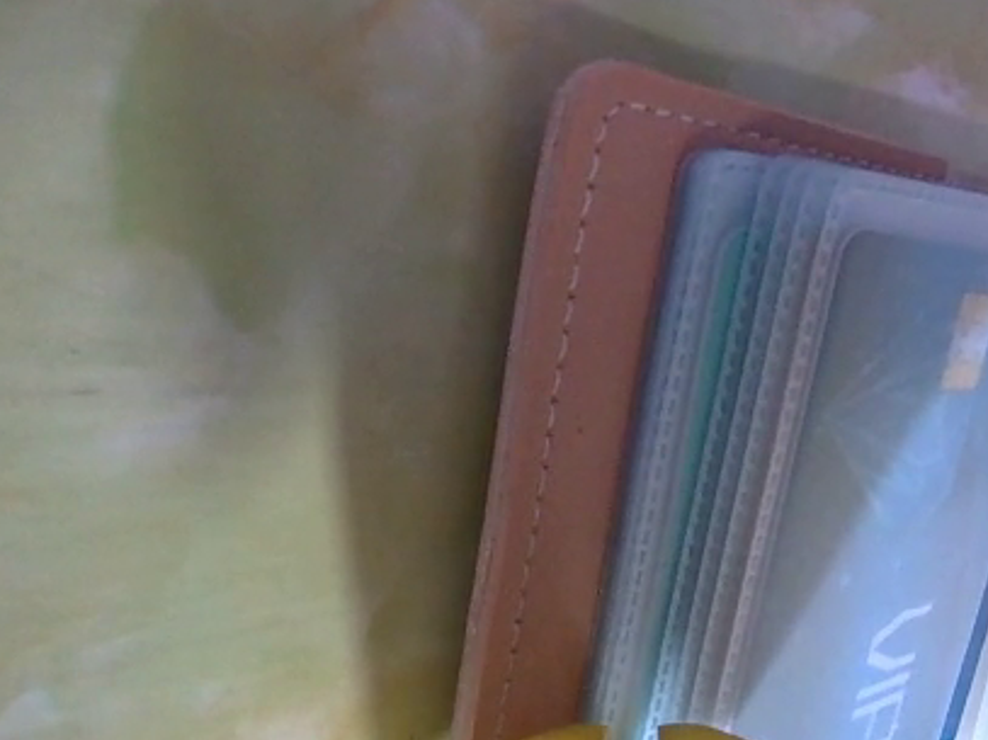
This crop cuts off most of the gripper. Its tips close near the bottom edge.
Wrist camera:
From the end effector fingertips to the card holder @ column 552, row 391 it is 0.036 m.
